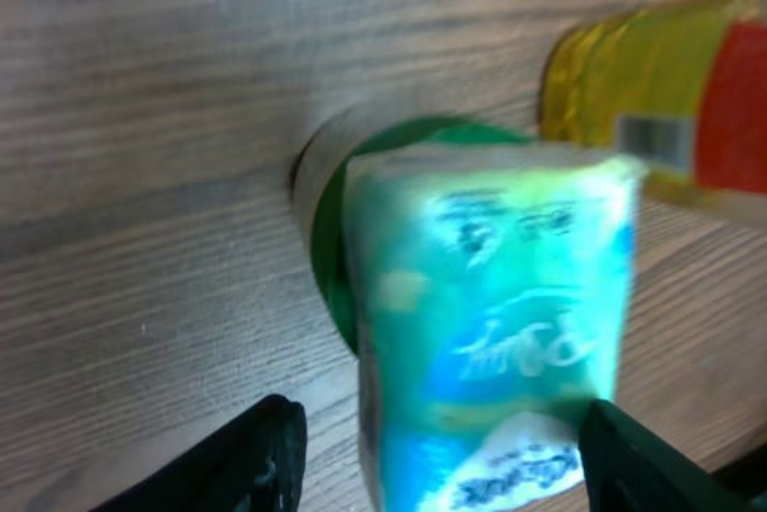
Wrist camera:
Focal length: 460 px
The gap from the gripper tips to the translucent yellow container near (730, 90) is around 0.109 metres.
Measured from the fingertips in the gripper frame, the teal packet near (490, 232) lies 0.010 metres to the right, 0.043 metres up and 0.001 metres back.
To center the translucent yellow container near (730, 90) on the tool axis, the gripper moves 0.075 metres to the right and 0.059 metres up.
